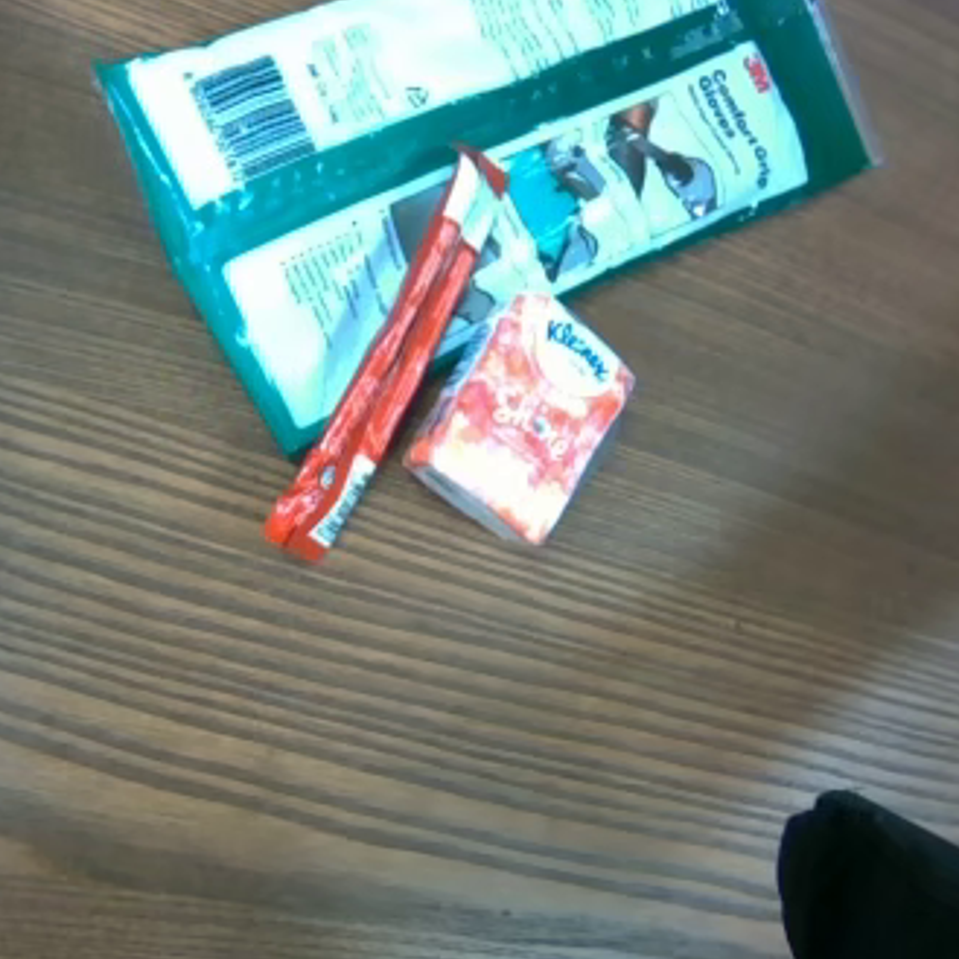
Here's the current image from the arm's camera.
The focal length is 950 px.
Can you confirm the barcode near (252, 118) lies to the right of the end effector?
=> no
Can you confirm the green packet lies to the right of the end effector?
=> yes
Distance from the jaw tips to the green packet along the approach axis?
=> 32.2 cm
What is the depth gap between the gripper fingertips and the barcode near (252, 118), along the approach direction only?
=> 26.7 cm
